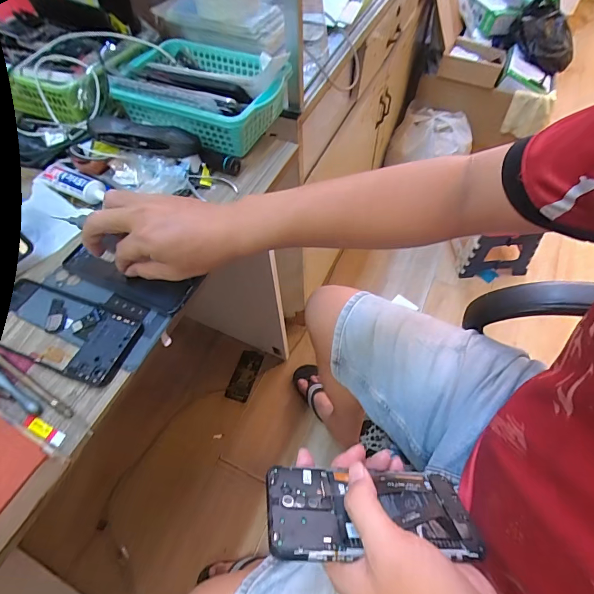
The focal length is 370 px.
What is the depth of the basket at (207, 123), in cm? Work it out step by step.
Edge pixels: (109, 76), (278, 117)
Real span parallel to the image plane ≈ 25.9 cm
Apparent span = sqrt((278 - 109)^2 + (117 - 76)^2) = 174 px
Distance from the camera = focal length * real span / apparent span = 370 * 25.9 / 174 = 55.1 cm
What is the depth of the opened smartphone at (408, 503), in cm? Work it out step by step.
Edge pixels: (267, 525), (480, 536)
Real span parallel to the image plane ≈ 16.2 cm
Apparent span = sqrt((480 - 267)^2 + (536 - 525)^2) = 213 px
Distance from the camera = focal length * real span / apparent span = 370 * 16.2 / 213 = 28.1 cm
